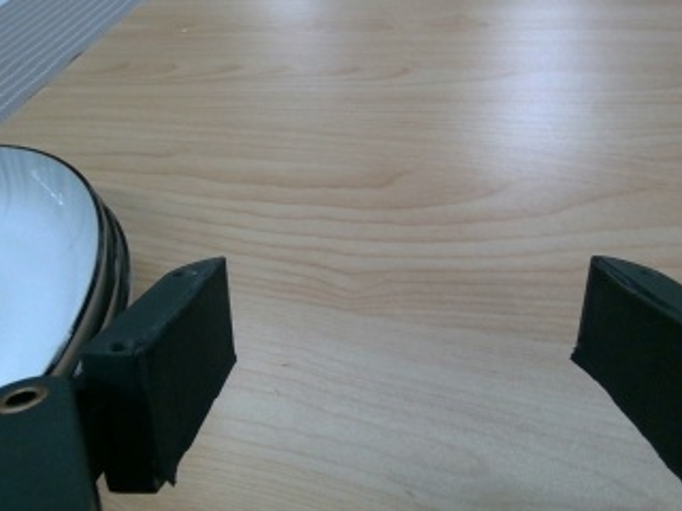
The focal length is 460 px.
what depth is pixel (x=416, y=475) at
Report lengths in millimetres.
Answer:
Somewhere near 144 mm.
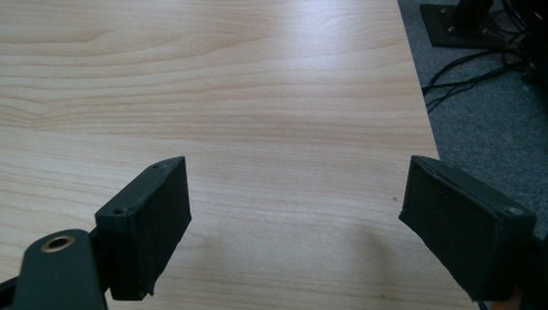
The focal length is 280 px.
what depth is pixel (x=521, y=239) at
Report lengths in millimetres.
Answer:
Somewhere near 60 mm.
